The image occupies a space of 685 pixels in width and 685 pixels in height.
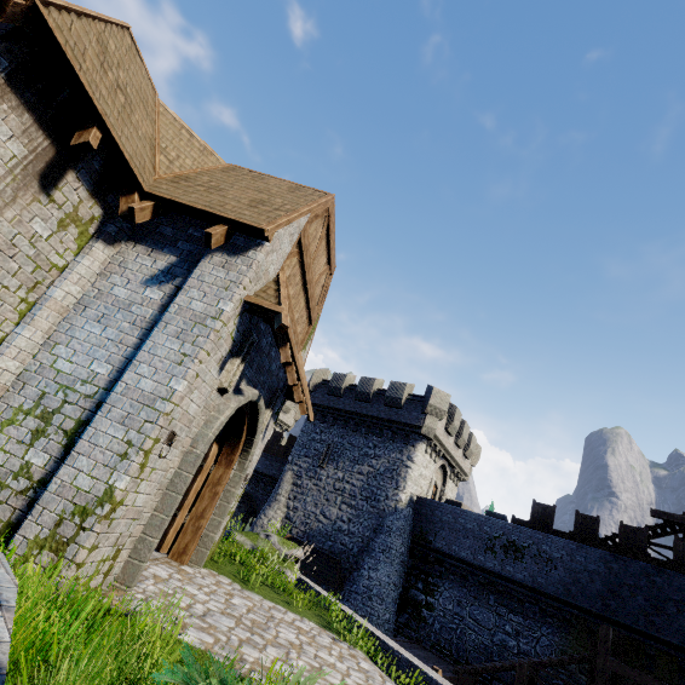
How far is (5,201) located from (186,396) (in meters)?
3.74

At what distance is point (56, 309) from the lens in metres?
6.47

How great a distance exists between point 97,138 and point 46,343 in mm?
3366

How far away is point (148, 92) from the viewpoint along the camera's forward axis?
8.51m

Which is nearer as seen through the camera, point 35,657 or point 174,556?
point 35,657

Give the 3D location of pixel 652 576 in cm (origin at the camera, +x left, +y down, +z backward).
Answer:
(-1321, 996, -1659)

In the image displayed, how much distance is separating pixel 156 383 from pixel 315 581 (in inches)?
884

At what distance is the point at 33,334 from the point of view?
20.5 feet

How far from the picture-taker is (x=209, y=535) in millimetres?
9309

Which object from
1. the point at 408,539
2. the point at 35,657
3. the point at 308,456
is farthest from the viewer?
the point at 308,456

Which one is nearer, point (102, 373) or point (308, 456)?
point (102, 373)

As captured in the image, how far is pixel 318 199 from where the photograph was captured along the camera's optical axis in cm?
918

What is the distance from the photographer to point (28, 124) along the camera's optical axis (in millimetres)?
5422

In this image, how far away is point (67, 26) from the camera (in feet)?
17.4

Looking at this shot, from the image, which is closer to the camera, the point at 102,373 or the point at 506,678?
the point at 102,373

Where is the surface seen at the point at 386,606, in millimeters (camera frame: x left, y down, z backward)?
(-2359, 14174, -20904)

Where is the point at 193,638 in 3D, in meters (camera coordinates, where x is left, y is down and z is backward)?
(2.08, 4.11, -5.42)

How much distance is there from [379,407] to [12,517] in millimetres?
23394

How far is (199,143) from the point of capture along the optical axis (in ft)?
32.3

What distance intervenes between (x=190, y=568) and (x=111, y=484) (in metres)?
4.78

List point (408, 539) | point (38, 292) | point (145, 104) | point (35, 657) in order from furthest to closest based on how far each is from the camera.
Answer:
point (408, 539) → point (145, 104) → point (38, 292) → point (35, 657)

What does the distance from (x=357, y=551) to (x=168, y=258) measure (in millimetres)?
21817

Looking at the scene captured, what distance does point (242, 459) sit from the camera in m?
9.99
